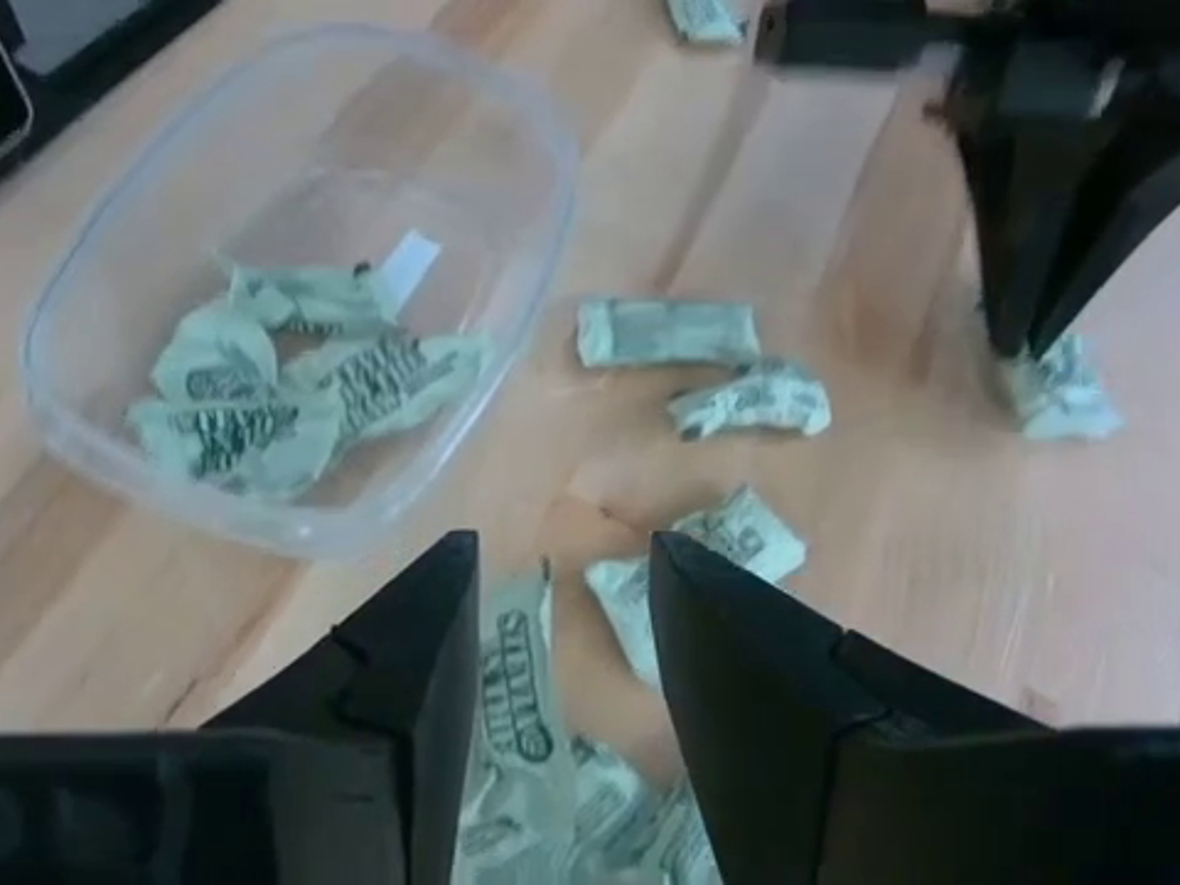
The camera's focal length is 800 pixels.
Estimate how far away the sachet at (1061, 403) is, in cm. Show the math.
Physical size ≈ 2.8 cm
Edges: (1041, 357), (1077, 438)
Apparent size = √((1077 − 1041)² + (438 − 357)²) = 89 px
Distance from the camera = focal length × physical size / apparent size = 800 × 2.8 / 89 = 25.2 cm
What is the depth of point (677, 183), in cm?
27.8
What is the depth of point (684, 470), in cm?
22.4
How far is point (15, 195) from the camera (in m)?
0.230
